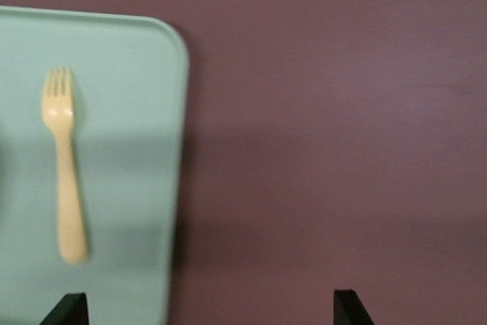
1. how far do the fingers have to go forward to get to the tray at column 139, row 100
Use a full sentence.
Along the gripper's pointing direction, the tray lies ahead of the fingertips by 6.3 inches.
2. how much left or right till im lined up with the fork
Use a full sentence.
Compared with the fingertips, the fork sits off to the side by 4.8 inches to the left.
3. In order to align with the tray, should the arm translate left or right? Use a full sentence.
For alignment with the tray, the direction of travel is left.
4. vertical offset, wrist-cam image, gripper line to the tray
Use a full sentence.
In the end effector frame, the vertical misalignment between the approach axis and the tray is 3.0 inches up.
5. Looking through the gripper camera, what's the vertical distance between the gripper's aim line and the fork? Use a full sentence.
Seen from the wrist camera, the fork sits off the gripper axis vertically, at 1.0 inches up.
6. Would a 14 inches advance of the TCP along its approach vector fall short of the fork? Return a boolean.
False
